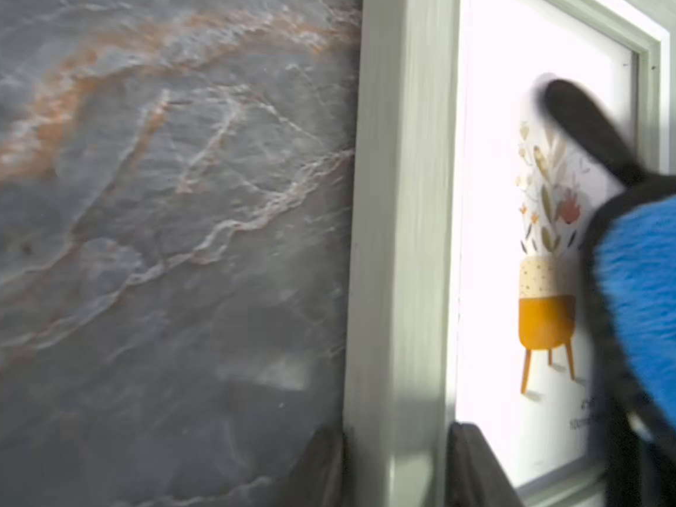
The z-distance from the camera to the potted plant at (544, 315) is 11.1 cm.
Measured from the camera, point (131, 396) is 7.9 cm away.
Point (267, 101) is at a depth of 8.5 cm.
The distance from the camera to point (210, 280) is 8.3 cm.
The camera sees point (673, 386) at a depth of 9.1 cm.
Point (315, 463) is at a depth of 8.2 cm.
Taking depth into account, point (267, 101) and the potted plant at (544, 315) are 9.3 cm apart.
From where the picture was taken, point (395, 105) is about 8.0 cm away.
